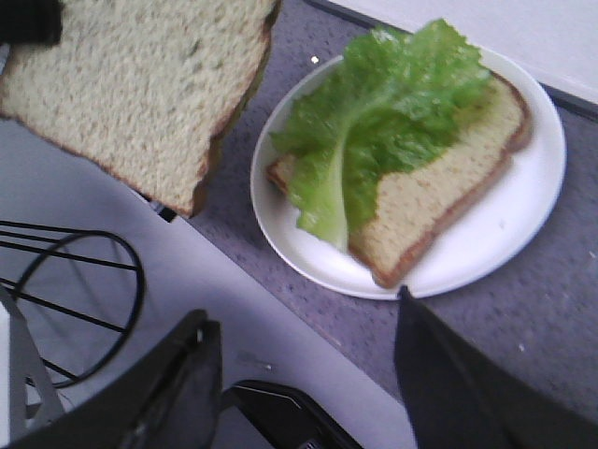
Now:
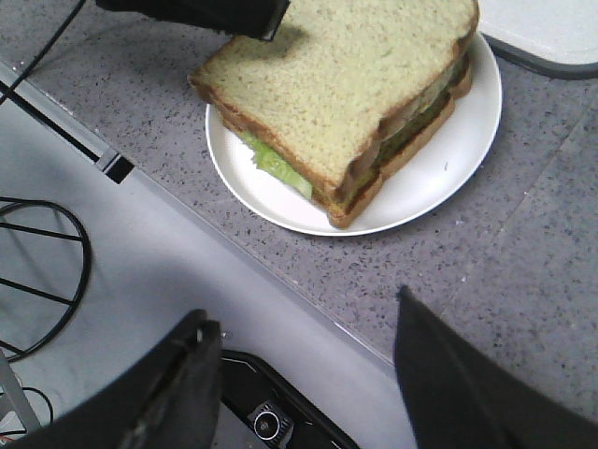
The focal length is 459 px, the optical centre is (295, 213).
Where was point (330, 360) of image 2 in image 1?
[378, 401]
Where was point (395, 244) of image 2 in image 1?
[446, 307]
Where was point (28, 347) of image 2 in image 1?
[81, 373]
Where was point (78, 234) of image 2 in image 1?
[133, 263]
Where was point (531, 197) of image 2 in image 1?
[597, 260]
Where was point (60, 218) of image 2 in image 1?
[117, 248]
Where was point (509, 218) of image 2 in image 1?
[573, 282]
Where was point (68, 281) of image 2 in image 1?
[121, 309]
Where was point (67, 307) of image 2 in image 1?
[119, 334]
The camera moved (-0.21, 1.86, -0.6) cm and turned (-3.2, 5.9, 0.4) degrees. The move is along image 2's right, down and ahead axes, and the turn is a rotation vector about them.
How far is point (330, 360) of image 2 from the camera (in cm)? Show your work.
Same point in image 1: (378, 401)
Lens distortion: small
Without the rotation = (378, 401) rotated by (3.2, -5.9, -0.4) degrees = (330, 369)
Parallax in y = 369 − 360 = 9 px, too small to triangulate
Estimated depth ≈ 115.2 cm
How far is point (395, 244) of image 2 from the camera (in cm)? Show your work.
Same point in image 1: (446, 307)
Lens distortion: small
Without the rotation = (446, 307) rotated by (3.2, -5.9, -0.4) degrees = (395, 277)
Parallax in y = 277 − 244 = 33 px
Pixels from centre = 277 − 213 = 64 px
Depth = (focal length × move down − pixels from centre × move ahead) ÷ parallax = (459 × 1.86 − 64 × (-0.6)) ÷ 33 = (853.74 − (-38.4)) ÷ 33 = 892.14 ÷ 33 = 27.0 cm
